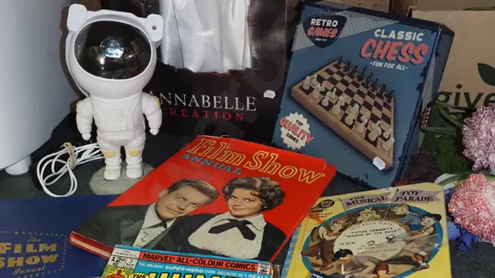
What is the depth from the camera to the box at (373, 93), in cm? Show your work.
Edge pixels: (380, 11), (345, 176)
Actual span across the view ≈ 23.0 cm
Apparent span = √((380 − 345)² + (176 − 11)²) = 169 px
Focal length ≈ 580 px
Distance = focal length × actual span ÷ apparent span = 580 × 23.0 ÷ 169 = 78.9 cm
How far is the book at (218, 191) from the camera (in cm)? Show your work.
Edge pixels: (71, 242), (334, 169)
Actual span across the view ≈ 33.7 cm
Apparent span = √((334 − 71)² + (242 − 169)²) = 273 px
Distance = focal length × actual span ÷ apparent span = 580 × 33.7 ÷ 273 = 71.6 cm
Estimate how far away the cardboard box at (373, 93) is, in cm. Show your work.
Edge pixels: (384, 13), (346, 177)
Actual span across the view ≈ 23.1 cm
Apparent span = √((384 − 346)² + (177 − 13)²) = 168 px
Distance = focal length × actual span ÷ apparent span = 580 × 23.1 ÷ 168 = 79.8 cm
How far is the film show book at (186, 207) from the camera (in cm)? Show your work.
Edge pixels: (70, 240), (334, 170)
Actual span across the view ≈ 33.8 cm
Apparent span = √((334 − 70)² + (240 − 170)²) = 273 px
Distance = focal length × actual span ÷ apparent span = 580 × 33.8 ÷ 273 = 71.8 cm
